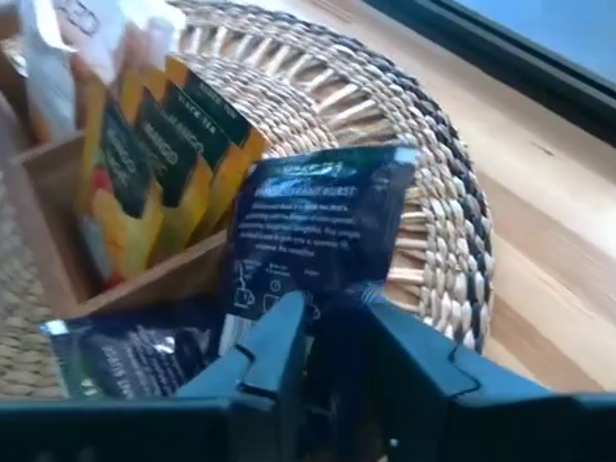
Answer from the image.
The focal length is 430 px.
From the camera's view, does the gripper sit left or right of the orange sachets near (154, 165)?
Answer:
Right.
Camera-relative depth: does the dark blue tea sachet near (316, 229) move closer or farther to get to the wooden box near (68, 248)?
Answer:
Farther.
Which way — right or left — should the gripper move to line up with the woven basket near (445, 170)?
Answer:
Right.
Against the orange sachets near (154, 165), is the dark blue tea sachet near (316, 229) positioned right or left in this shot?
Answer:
Right.
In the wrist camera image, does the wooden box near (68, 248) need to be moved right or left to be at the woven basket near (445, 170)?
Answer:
Right.
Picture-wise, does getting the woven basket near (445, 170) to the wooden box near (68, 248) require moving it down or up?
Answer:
Down.
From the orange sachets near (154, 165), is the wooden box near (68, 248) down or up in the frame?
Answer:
Down.
